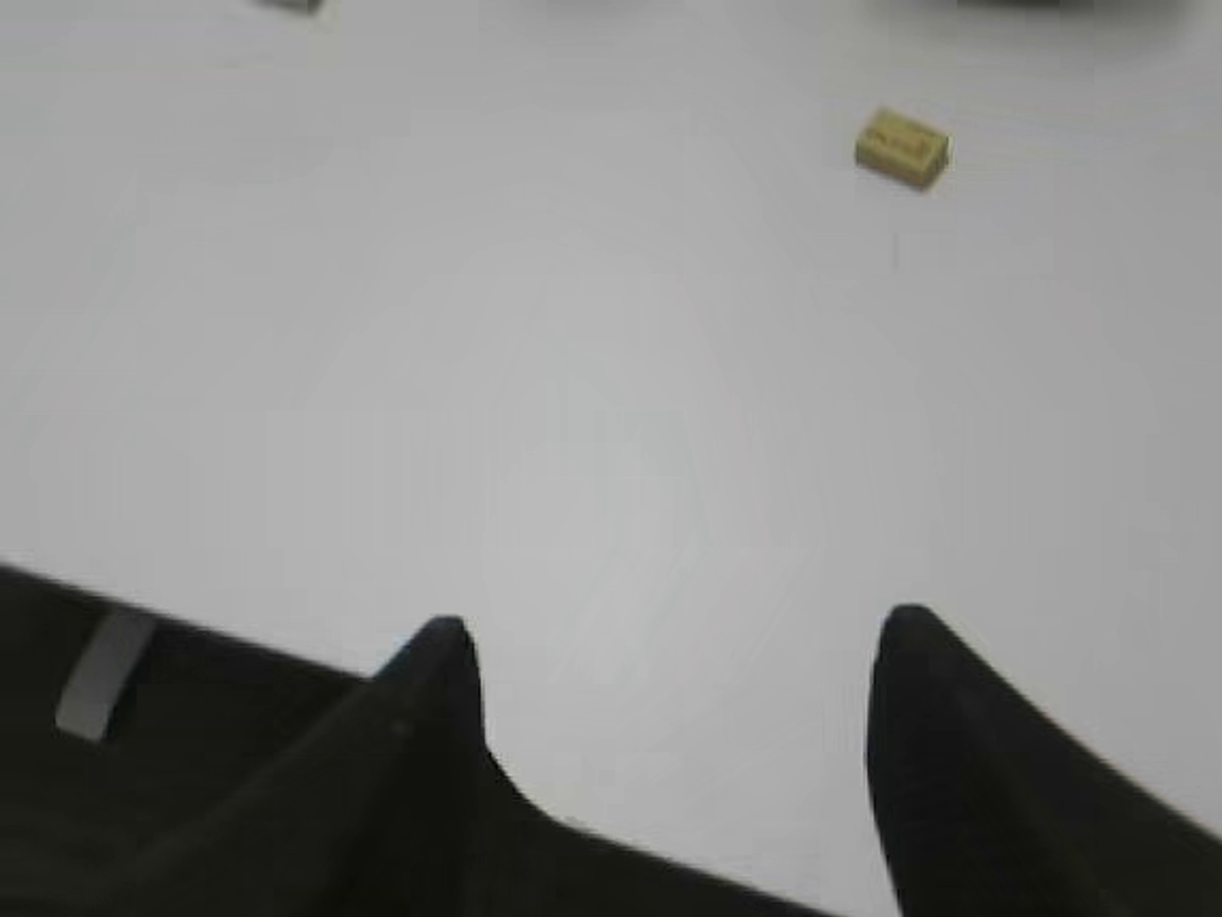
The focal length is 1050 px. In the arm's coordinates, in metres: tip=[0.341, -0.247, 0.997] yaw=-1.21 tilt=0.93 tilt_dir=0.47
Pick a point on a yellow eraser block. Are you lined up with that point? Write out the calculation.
Yellow eraser block: at (894, 148)
Going straight down, the gripper lands at: (774, 899)
Error right in the image ≈ 0.062 m
Error up in the image ≈ 0.270 m
Image right, in the arm's axes = (cos(yaw), sin(yaw)) = (cos(-1.21), sin(-1.21)) = (0.353, -0.936)
Image up, in the arm's axes = (-sin(yaw), cos(yaw)) = (0.936, 0.353)
Move = error right * image right + error up * image up = 0.062 * (0.353, -0.936) + 0.270 * (0.936, 0.353) = (0.275, 0.037) m
Target = tip + move = (0.341, -0.247) + (0.275, 0.037) = (0.616, -0.210) m
Distance to move = sqrt(0.275^2 + 0.037^2) = 0.277 m
Lined up (within 0.02 m)? 0.277 >= 0.02, so no
